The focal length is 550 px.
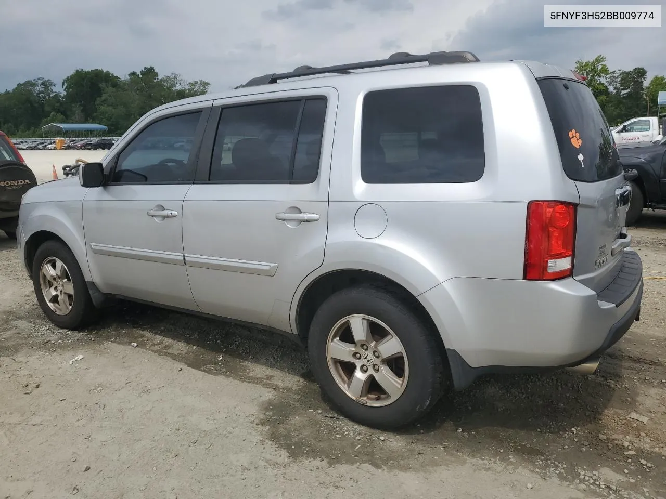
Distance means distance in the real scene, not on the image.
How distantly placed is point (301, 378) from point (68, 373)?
1648 mm

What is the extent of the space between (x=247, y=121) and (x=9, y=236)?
291 inches

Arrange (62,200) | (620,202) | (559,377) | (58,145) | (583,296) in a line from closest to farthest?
1. (583,296)
2. (620,202)
3. (559,377)
4. (62,200)
5. (58,145)

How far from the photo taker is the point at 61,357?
418 centimetres

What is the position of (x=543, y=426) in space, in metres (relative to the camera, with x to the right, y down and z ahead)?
(1.15, 0.97, 3.03)

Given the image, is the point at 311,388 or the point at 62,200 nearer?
the point at 311,388

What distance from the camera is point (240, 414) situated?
3.25m

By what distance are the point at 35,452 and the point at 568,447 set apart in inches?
109

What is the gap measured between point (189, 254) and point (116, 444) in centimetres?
122

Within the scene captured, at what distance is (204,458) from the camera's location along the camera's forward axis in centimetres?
281

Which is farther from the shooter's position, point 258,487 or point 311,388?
point 311,388

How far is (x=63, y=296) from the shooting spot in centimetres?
466

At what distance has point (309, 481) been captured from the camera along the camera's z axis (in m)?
2.61

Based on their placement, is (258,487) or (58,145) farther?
(58,145)

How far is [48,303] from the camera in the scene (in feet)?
15.6

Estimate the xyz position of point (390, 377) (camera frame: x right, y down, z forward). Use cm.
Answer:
(30, 67, 288)

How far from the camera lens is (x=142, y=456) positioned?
284cm

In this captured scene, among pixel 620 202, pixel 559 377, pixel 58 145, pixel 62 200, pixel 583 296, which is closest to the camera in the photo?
pixel 583 296

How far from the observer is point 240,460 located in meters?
2.78

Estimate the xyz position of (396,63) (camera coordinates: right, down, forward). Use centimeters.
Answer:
(36, -106, 317)

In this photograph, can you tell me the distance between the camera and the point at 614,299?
268 cm

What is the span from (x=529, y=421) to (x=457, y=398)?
0.44 m

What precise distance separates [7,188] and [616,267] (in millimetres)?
8184
